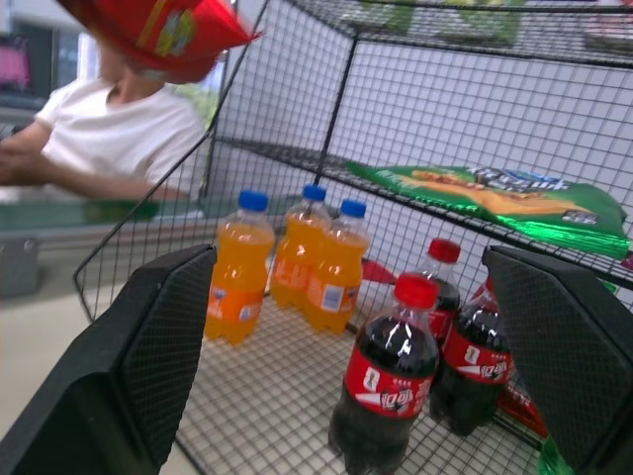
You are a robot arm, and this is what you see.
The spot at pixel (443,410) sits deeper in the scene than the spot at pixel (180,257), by 28.4 centimetres.
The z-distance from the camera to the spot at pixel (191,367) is 8.2 centimetres.
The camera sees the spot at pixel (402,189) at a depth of 29.2 centimetres.
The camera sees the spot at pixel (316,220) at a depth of 48.7 centimetres.
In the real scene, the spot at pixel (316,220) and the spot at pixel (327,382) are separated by 19.4 centimetres, point to point.
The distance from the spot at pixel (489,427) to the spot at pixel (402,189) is 25.3 centimetres.
